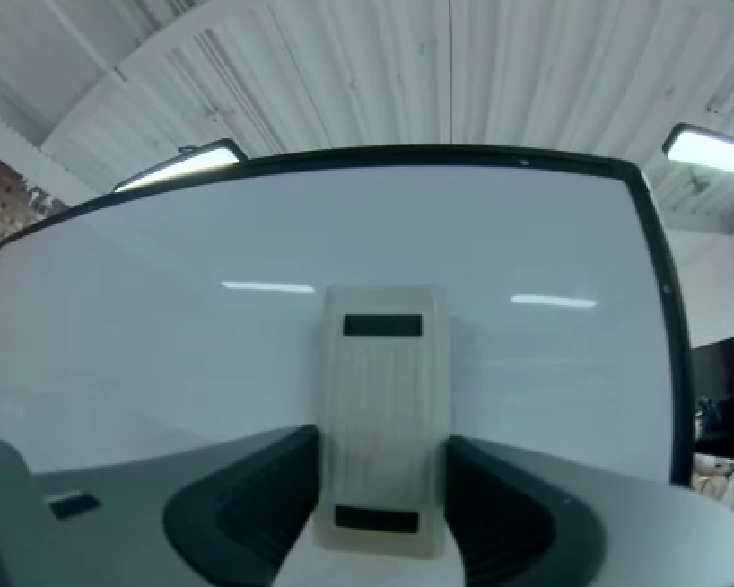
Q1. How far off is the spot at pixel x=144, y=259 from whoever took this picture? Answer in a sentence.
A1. The camera's distance to the spot at pixel x=144, y=259 comes out to 19.4 centimeters.

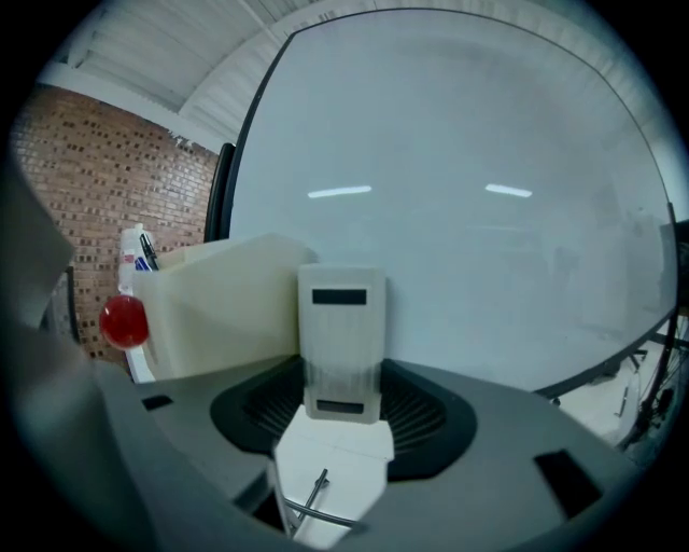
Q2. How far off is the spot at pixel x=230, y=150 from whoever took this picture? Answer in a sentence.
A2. The camera's distance to the spot at pixel x=230, y=150 comes out to 16.6 centimeters.

